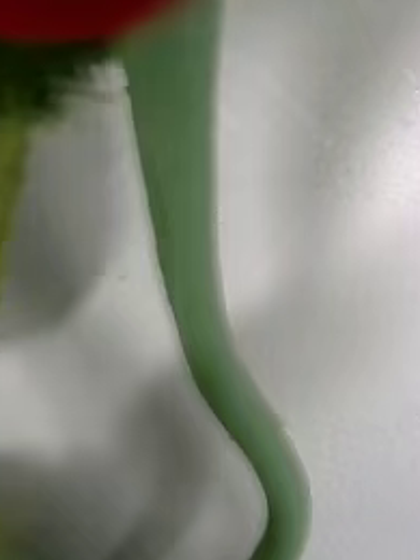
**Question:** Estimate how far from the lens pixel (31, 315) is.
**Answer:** 0.085 meters

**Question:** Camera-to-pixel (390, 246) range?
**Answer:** 0.088 meters

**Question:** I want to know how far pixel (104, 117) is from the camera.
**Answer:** 0.077 meters

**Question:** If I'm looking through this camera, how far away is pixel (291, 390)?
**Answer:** 0.093 meters

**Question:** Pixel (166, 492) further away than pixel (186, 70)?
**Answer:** yes

